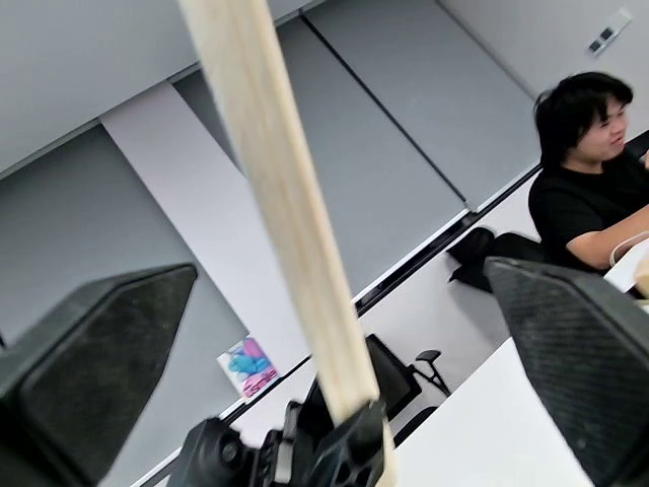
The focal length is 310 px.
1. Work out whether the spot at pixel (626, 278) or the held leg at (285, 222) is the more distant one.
the spot at pixel (626, 278)
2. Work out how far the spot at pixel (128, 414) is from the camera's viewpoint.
~66 millimetres
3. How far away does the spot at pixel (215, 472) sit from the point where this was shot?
~179 millimetres
